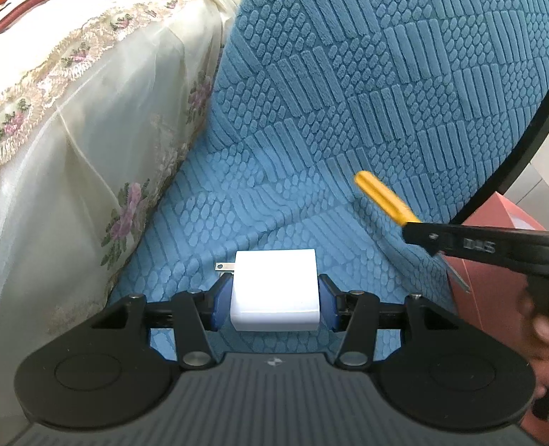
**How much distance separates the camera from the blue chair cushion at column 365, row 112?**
Estimated at 25.0 centimeters.

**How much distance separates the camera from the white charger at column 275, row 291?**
Estimated at 13.6 centimeters.

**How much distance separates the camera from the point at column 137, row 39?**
Estimated at 13.1 centimeters.

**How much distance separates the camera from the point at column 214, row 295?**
Estimated at 11.2 centimeters.

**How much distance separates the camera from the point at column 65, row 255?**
Estimated at 10.4 centimeters.

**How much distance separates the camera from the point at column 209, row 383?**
Estimated at 5.2 centimeters.

